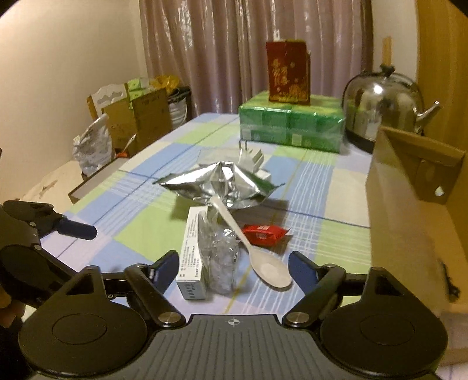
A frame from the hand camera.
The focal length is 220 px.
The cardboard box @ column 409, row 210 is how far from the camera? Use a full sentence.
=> Looking through the camera, the cardboard box @ column 409, row 210 is about 5.9 inches away.
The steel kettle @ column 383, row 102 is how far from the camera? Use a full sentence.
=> Looking through the camera, the steel kettle @ column 383, row 102 is about 16.3 inches away.
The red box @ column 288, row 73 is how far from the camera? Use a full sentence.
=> Looking through the camera, the red box @ column 288, row 73 is about 18.1 inches away.
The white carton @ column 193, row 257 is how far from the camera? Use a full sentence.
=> Looking through the camera, the white carton @ column 193, row 257 is about 9.1 inches away.
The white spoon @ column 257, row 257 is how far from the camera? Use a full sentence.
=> Looking through the camera, the white spoon @ column 257, row 257 is about 10.7 inches away.
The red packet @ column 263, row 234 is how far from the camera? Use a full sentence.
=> Looking through the camera, the red packet @ column 263, row 234 is about 11.0 inches away.
